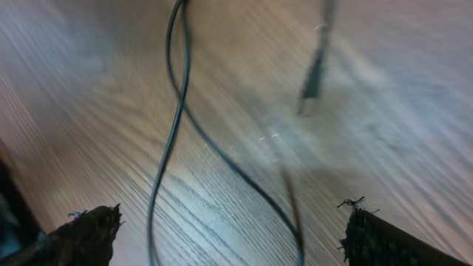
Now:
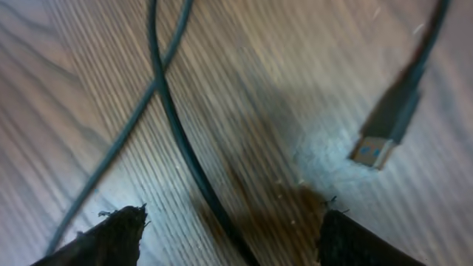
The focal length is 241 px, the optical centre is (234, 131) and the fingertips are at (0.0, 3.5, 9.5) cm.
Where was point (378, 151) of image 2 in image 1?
[308, 106]
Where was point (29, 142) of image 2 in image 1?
[125, 154]
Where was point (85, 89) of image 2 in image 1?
[146, 116]
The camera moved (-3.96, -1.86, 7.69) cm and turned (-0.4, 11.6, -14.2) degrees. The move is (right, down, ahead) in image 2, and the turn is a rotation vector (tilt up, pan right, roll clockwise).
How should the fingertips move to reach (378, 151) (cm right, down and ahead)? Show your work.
Same point in image 1: (308, 106)
Lens distortion: small
Without the rotation = (308, 106) rotated by (0.4, -11.6, 14.2) degrees = (261, 118)
Parallax in x = 261 - 378 = -117 px
Pixels from centre = 261 - 234 = 27 px
Depth = (focal length × move right - pixels from centre × move ahead) / parallax = (241 × (-3.96) - 27 × 7.69) / (-117) = (-954.36 - 207.63) / (-117) = -1161.99 / (-117) = 9.9 cm
Right of the camera = (x - centre x) × depth / focal length = (378 - 234) × 9.9 / 241 = 5.9 cm
Down from the camera = (y - centre y) × depth / focal length = (151 - 131) × 9.9 / 241 = 0.8 cm
From the fingertips = (right, down, depth) - fingertips = (5.9, 0.8, 9.9) - (0.0, 3.5, 9.5) = (5.9, -2.7, 0.4) cm
Between the fingers? no
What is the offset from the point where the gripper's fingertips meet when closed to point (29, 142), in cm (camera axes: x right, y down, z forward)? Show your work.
Same point in image 1: (125, 154)
Lens distortion: small
Without the rotation = (125, 154) rotated by (0.4, -11.6, 14.2) degrees = (57, 118)
Parallax in x = 57 - 29 = 28 px
Pixels from centre = 57 - 234 = -177 px
Depth = (focal length × move right - pixels from centre × move ahead) / parallax = (241 × (-3.96) - (-177) × 7.69) / 28 = (-954.36 - (-1361.13)) / 28 = 406.77 / 28 = 14.5 cm
Right of the camera ≈ -12.5 cm
Down from the camera ≈ 0.6 cm
From the fingertips = (right, down, depth) - fingertips = (-12.5, 0.6, 14.5) - (0.0, 3.5, 9.5) = (-12.5, -2.9, 5.0) cm
Between the fingers? no
